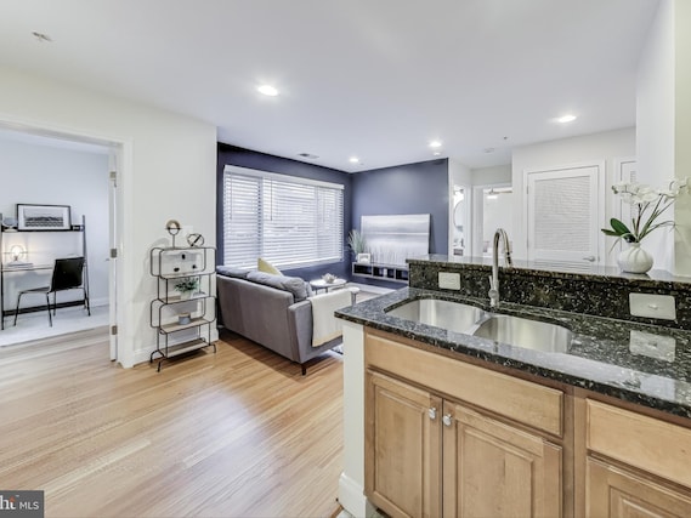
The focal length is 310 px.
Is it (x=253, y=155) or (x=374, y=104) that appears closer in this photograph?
(x=374, y=104)

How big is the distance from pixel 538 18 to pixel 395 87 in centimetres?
112

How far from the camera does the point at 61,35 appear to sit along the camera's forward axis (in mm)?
2004

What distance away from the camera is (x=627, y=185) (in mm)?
1409

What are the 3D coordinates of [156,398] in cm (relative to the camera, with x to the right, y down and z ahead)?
(-147, 109, 246)

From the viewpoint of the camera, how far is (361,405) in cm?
138

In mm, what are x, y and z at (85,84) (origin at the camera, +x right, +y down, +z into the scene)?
(-2167, -1460, 2637)

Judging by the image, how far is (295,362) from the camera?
3.03 meters

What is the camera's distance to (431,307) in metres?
1.72

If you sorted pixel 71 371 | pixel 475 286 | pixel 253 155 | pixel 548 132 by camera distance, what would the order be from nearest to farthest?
pixel 475 286 → pixel 71 371 → pixel 548 132 → pixel 253 155

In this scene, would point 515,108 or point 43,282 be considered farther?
point 43,282

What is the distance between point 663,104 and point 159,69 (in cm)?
318

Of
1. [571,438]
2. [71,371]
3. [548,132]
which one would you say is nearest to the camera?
[571,438]

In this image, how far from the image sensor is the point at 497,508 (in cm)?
101

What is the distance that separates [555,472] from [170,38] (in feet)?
9.47

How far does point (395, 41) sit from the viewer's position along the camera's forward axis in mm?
2055

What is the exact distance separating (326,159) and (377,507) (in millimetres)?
4868

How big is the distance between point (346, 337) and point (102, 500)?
1.45 m

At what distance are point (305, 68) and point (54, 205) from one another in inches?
190

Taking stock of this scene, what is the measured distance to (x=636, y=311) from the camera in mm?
1239

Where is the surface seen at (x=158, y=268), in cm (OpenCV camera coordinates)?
(-190, 10, 320)

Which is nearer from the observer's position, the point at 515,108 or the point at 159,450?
the point at 159,450

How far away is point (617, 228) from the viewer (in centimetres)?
145
